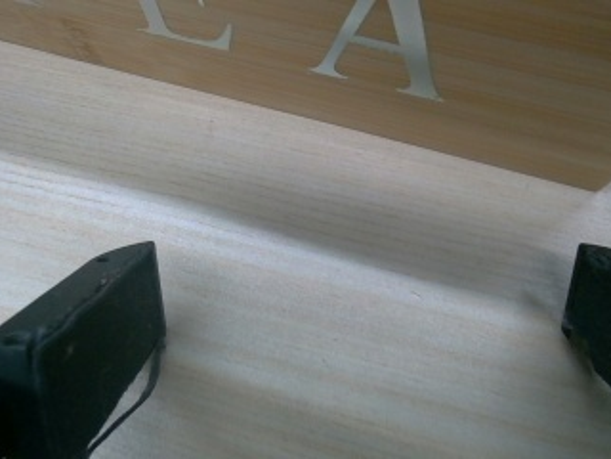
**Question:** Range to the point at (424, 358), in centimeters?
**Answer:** 9.4cm

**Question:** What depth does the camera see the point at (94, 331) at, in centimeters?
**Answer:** 6.4cm

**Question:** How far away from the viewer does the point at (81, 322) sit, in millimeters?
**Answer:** 61mm

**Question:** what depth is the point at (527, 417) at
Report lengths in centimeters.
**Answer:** 8.8cm

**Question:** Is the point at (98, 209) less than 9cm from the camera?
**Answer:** no

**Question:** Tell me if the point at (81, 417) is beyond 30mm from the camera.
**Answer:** yes

